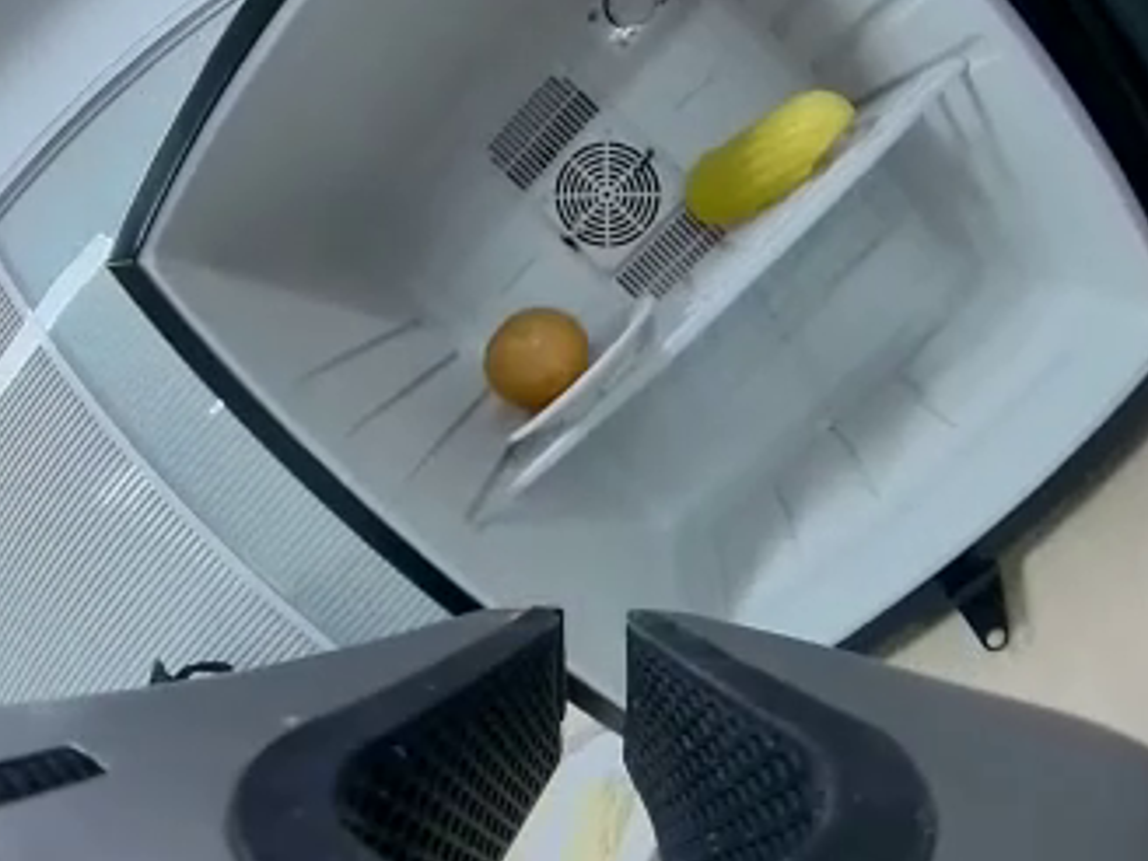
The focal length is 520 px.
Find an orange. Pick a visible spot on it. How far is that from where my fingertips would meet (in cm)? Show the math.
Where the fingertips would meet: at (563, 609), depth ≈ 10.7 cm
Orange: at (537, 355), depth ≈ 30.9 cm
Forward = object depth − fingertip depth = 30.9 − 10.7 = 20.2 cm
Right of the fingertips ≈ -2.8 cm
Down from the fingertips ≈ -5.7 cm
Distance = √(forward² + right² + down²) = √(20.2² + (-2.8)² + (-5.7)²) = 21.2 cm
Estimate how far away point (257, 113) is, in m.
0.21
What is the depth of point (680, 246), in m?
0.39
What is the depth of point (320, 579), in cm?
106.5
